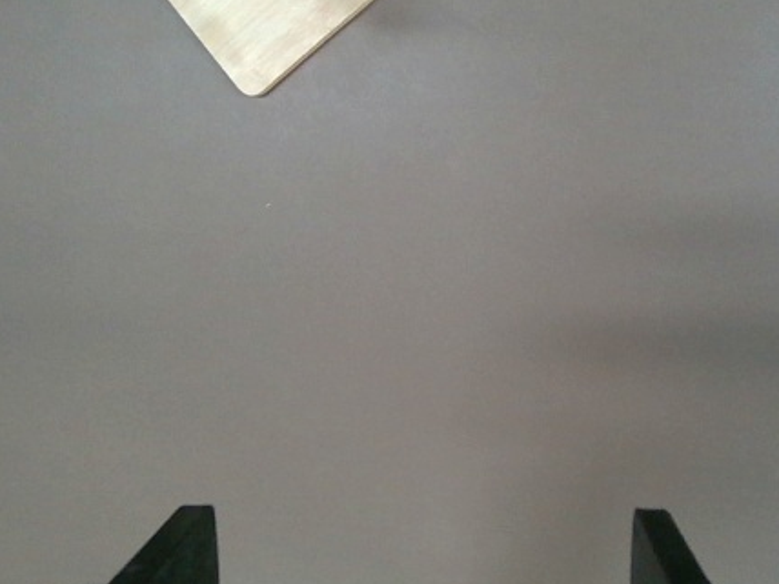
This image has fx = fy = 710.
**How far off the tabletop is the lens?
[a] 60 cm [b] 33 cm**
a

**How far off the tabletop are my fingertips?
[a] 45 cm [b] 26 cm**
a

